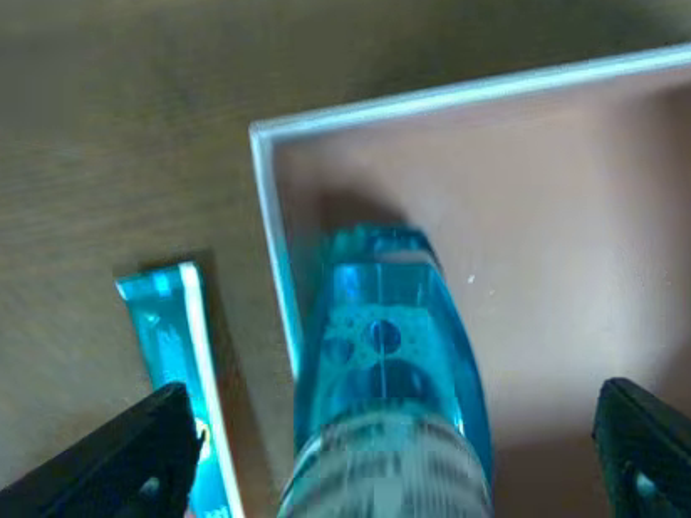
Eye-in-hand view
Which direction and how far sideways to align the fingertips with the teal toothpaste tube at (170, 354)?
9.7 cm left
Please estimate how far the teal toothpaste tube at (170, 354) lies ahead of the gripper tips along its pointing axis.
10.8 cm
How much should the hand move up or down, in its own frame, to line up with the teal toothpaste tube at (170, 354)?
8.0 cm down
